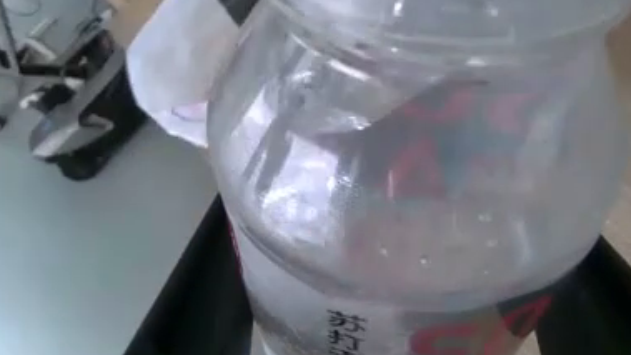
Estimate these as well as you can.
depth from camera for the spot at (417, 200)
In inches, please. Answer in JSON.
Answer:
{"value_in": 2.6}
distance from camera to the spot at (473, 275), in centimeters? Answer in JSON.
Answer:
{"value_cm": 6.9}
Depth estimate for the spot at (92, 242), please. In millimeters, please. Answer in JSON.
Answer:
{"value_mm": 2059}
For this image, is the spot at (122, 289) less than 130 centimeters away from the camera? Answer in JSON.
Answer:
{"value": false}
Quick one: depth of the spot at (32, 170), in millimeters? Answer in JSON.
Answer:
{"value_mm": 2630}
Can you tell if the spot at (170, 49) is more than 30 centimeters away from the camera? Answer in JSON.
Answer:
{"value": true}
